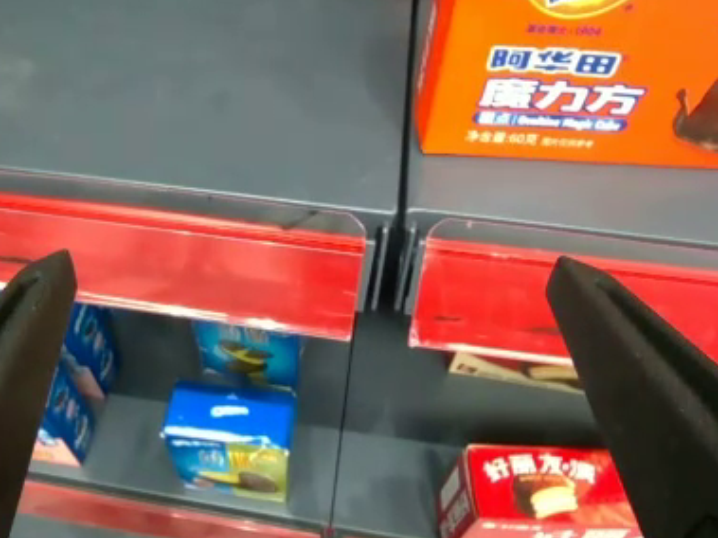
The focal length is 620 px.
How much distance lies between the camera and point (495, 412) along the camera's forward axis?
656 millimetres

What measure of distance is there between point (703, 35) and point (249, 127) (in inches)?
5.91

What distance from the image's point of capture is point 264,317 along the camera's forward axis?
0.770ft

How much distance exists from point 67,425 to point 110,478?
0.242 ft

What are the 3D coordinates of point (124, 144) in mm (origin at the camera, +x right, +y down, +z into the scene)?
(-90, -48, 229)

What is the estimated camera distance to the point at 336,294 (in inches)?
8.94

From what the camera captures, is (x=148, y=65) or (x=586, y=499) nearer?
(x=148, y=65)

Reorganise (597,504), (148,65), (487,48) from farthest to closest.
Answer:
(597,504), (148,65), (487,48)

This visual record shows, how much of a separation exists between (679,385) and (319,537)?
54.7 cm

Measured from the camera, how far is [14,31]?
10.44 inches

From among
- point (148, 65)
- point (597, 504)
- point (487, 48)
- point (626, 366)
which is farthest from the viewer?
point (597, 504)

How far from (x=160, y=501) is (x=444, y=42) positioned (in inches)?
19.68

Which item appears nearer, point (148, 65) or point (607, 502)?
point (148, 65)

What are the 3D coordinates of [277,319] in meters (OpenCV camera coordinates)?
(-0.032, 0.019, 0.235)

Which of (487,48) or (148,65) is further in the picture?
(148,65)

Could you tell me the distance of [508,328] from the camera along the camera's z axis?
0.772ft

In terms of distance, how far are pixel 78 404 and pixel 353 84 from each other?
1.407ft

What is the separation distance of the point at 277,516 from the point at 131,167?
44.1 centimetres

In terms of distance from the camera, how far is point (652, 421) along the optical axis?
96 mm

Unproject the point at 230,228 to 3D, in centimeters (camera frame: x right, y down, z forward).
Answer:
(-4.5, -1.4, 21.2)

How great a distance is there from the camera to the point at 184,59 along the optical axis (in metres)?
0.262

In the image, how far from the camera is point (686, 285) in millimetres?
222

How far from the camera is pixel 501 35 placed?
0.201 m
